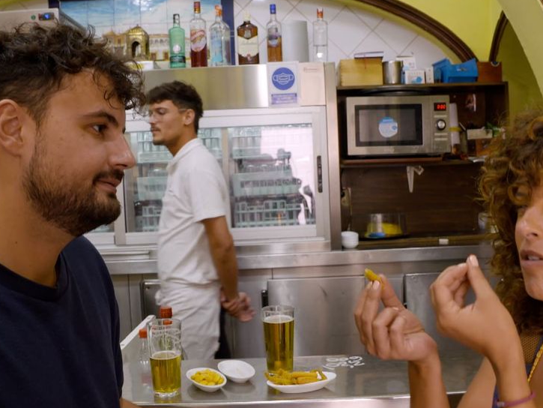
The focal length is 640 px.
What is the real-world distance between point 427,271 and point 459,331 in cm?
296

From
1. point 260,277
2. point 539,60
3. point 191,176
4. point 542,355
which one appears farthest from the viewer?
point 260,277

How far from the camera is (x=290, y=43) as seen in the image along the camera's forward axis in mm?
4321

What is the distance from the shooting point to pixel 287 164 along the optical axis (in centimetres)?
434

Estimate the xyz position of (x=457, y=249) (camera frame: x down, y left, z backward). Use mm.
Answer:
(291, -1200, -4059)

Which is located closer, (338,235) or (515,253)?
(515,253)

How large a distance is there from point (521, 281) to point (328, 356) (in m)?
0.76

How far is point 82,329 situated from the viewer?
136 cm

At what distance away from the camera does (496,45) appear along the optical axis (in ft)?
15.2

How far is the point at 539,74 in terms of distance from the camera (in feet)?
8.78

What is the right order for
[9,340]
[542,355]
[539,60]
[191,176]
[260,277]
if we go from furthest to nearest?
[260,277] > [191,176] > [539,60] > [542,355] > [9,340]

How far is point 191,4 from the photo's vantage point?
4867 millimetres

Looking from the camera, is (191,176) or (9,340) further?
(191,176)

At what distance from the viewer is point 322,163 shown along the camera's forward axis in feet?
13.6

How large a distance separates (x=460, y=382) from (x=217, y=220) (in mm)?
1638

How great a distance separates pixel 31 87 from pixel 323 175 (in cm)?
301

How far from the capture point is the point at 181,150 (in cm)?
328

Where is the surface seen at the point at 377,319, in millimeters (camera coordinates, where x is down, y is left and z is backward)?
(245, -227, -1353)

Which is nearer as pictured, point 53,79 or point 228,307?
point 53,79

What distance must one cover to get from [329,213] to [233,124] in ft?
2.79

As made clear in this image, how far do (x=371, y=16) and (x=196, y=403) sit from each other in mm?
3801

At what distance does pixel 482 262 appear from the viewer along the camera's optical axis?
4.10 meters

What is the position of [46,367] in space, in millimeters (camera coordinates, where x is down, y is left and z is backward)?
(308, 426, -1218)
